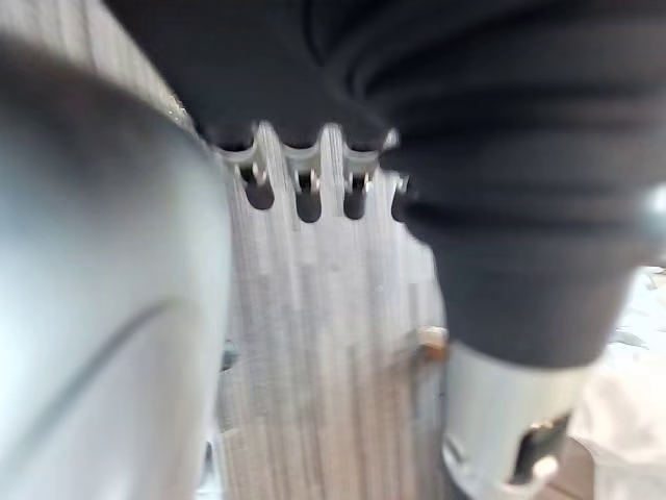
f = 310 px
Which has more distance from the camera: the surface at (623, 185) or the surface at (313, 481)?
the surface at (313, 481)
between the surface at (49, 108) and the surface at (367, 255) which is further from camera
the surface at (367, 255)
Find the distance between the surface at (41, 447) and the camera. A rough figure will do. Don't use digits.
ten centimetres
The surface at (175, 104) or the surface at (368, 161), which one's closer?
the surface at (368, 161)
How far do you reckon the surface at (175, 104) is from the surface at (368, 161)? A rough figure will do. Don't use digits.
fifty centimetres
